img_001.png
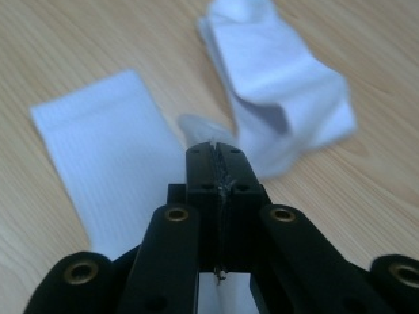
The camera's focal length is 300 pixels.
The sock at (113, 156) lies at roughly 17.0 centimeters from the camera.
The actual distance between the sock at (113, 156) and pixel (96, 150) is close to 1.0 centimeters.
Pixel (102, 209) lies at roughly 15.8 centimeters from the camera.
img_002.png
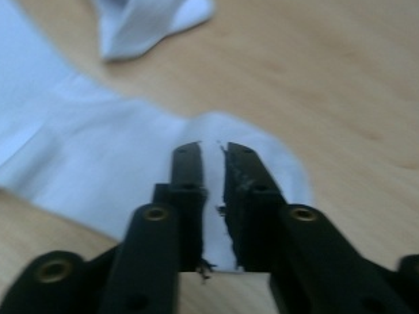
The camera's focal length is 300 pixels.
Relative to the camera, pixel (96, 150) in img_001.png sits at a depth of 16.9 centimeters.
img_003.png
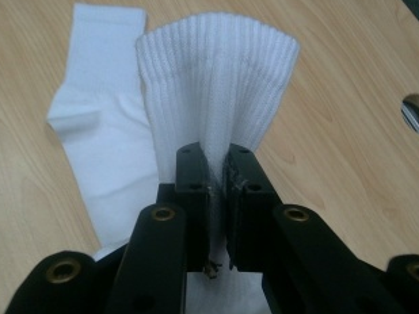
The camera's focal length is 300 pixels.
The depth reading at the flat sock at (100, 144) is 25.2 centimeters.
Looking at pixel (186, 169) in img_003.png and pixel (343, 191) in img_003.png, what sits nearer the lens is pixel (186, 169) in img_003.png.
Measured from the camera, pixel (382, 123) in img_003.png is 33.0 centimeters away.
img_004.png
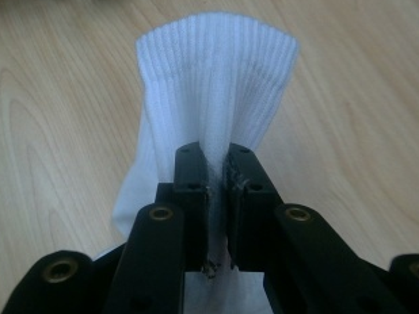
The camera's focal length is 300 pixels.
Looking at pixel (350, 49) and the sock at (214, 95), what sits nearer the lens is the sock at (214, 95).
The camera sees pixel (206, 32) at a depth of 10.3 centimeters.
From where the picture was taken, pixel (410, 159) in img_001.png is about 22.2 centimeters away.
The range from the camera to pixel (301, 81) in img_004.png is 23.3 centimeters.
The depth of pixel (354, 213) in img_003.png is 29.4 centimeters.
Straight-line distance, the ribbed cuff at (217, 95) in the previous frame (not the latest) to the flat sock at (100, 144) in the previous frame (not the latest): 17.7 centimeters.
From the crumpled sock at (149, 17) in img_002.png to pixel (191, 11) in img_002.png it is 4.1 centimeters.
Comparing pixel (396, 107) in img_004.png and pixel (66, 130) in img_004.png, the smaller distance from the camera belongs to pixel (66, 130) in img_004.png.
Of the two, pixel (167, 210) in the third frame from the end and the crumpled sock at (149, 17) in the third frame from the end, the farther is the crumpled sock at (149, 17) in the third frame from the end.
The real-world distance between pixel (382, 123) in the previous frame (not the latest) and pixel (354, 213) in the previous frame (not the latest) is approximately 10.7 centimeters.
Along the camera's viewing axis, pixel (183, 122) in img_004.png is 10.9 centimeters out.
